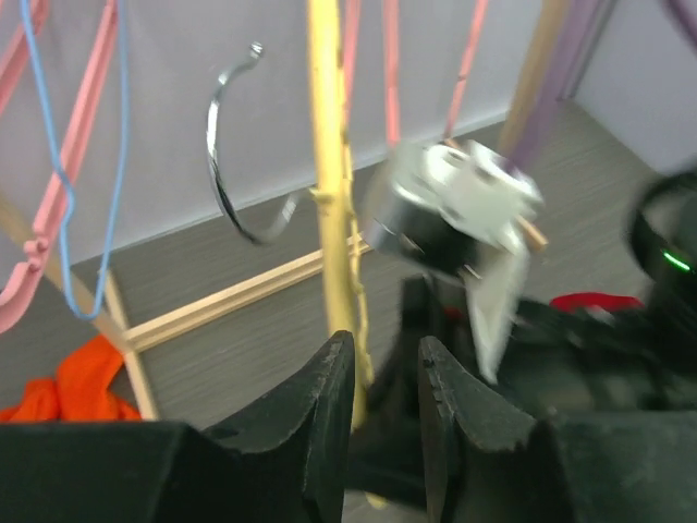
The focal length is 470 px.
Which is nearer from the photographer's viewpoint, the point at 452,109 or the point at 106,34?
the point at 106,34

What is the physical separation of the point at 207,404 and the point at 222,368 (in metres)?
0.049

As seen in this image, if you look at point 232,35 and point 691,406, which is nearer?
point 691,406

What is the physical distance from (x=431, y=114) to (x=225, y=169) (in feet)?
1.232

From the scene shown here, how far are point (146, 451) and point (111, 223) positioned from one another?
0.747 m

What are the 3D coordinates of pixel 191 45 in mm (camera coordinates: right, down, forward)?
(-187, -260, 582)

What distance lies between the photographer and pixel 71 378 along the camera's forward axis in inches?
23.24

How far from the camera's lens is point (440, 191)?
0.431ft

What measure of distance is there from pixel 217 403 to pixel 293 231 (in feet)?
0.935

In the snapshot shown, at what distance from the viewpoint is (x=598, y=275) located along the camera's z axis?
2.306 ft

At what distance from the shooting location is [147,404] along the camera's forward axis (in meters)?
0.578

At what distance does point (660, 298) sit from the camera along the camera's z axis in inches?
5.35

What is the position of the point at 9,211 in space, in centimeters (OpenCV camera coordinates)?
(-27.7, -4.1, 41.0)

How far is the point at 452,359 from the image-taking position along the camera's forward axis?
0.111 metres

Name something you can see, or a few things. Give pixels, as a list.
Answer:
- metal hook (212, 136)
- hanger (328, 143)

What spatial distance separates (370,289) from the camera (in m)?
0.695

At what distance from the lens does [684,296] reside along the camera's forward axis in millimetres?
121

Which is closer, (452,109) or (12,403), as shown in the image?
(12,403)
